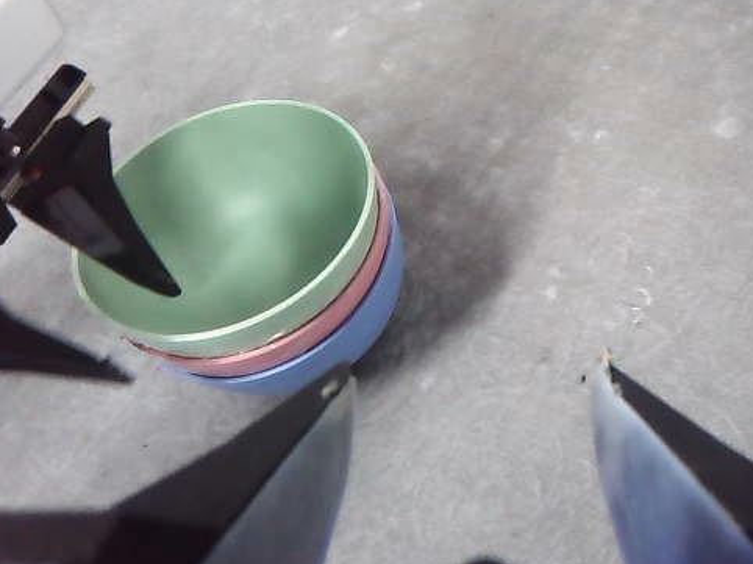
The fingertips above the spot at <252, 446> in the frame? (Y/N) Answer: Y
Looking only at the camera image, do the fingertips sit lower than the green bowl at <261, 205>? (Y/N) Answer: Y
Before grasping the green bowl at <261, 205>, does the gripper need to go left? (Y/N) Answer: Y
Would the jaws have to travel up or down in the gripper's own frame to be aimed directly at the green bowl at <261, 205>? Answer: down
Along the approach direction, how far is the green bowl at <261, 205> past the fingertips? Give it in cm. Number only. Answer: 28.6
